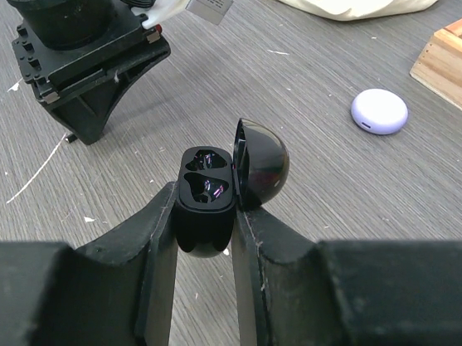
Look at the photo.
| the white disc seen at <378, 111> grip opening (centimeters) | 5 |
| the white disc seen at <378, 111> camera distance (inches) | 12 |
